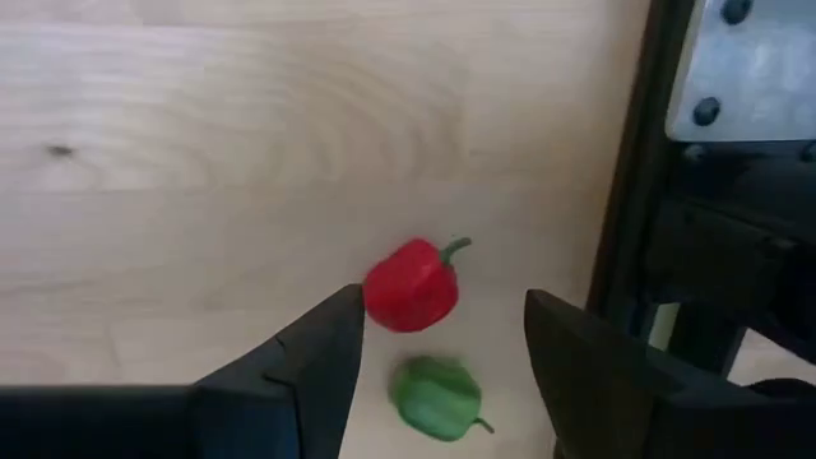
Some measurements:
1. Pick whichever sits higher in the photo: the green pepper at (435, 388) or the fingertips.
The fingertips.
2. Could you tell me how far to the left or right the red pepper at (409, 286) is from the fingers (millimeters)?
11 mm to the left.
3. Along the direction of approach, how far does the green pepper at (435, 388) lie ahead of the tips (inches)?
1.3 in.
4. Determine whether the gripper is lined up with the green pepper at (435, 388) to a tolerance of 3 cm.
No.
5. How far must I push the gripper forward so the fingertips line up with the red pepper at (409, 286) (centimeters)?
3.0 cm.
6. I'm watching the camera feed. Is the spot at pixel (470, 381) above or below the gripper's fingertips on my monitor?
Below.
